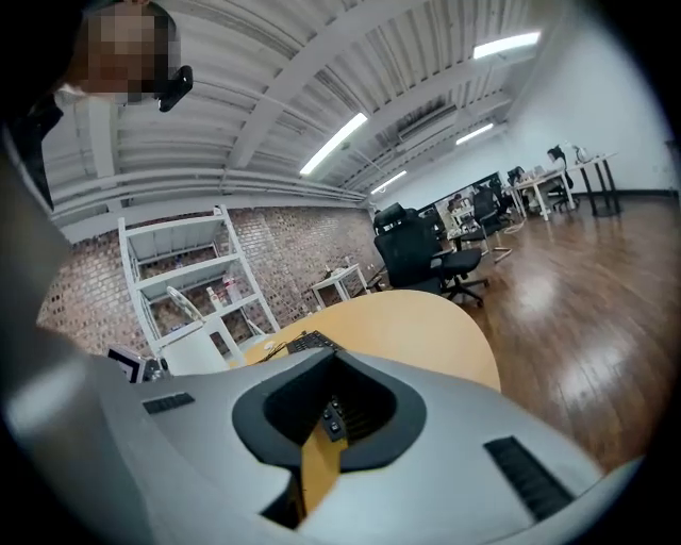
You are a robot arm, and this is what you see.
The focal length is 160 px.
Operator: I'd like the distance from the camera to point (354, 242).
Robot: 412.3 cm.
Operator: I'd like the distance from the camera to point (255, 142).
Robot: 143.0 cm.
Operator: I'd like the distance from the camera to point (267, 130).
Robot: 135.1 cm.
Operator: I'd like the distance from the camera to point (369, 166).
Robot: 358.5 cm.
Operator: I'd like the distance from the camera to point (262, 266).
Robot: 211.2 cm.
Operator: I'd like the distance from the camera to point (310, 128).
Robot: 187.3 cm.
